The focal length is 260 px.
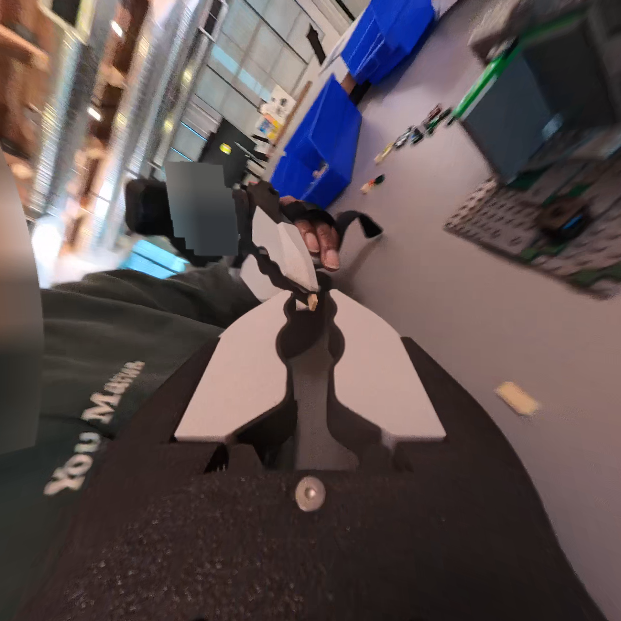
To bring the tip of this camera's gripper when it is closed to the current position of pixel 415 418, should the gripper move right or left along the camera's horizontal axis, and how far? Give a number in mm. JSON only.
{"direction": "right", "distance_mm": 27}

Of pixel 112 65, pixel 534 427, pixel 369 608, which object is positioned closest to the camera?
pixel 369 608

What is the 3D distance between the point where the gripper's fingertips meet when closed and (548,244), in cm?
13.9

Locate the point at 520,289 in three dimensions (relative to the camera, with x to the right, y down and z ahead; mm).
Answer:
(126, -13, 155)

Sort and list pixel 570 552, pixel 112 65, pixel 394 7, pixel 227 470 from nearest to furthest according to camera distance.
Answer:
pixel 227 470 < pixel 570 552 < pixel 394 7 < pixel 112 65

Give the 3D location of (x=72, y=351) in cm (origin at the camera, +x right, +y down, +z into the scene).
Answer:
(-22.6, 3.8, 24.7)

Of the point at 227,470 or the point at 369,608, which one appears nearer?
the point at 369,608

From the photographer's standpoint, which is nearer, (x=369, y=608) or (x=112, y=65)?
(x=369, y=608)

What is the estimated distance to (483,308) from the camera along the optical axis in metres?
0.168

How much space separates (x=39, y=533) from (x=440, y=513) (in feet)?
0.770

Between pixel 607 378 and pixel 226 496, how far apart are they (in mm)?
156

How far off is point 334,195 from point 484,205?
1.090ft

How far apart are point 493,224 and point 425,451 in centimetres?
18.7

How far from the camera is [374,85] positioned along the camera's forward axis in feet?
2.063

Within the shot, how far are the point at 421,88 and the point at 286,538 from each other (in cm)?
54.7

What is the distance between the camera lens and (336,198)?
493mm

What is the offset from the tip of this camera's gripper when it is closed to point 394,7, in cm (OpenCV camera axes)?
(13.8, -49.4, 28.7)

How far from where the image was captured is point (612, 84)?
129 mm

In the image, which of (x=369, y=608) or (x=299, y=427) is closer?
(x=369, y=608)

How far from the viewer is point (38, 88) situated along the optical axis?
3023 millimetres

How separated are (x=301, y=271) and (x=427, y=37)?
1.984ft

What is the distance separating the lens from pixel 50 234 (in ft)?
11.214

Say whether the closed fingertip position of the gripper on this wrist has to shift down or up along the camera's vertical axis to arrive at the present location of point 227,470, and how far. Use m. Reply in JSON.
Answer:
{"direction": "down", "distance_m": 0.045}

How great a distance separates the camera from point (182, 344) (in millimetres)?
304

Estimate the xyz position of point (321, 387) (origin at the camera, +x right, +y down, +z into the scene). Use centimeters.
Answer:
(1.1, 8.0, 27.1)

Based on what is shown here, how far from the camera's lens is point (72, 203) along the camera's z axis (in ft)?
14.340

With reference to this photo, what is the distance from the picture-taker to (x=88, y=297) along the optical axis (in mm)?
300
